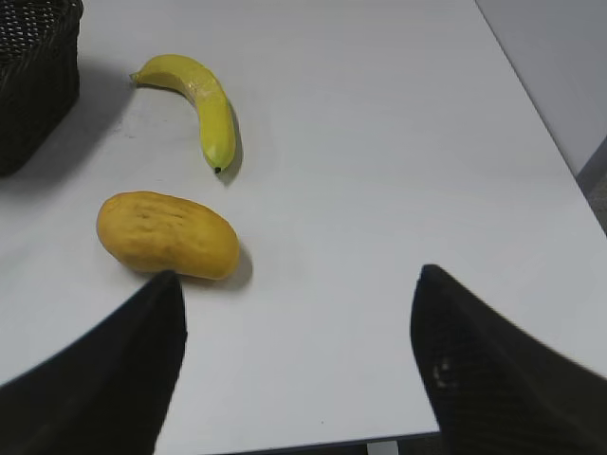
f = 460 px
point (332, 143) depth estimate: 45.8 centimetres
distance between point (29, 87) and point (439, 371): 41.7 centimetres
point (74, 266) depth estimate: 37.8 centimetres
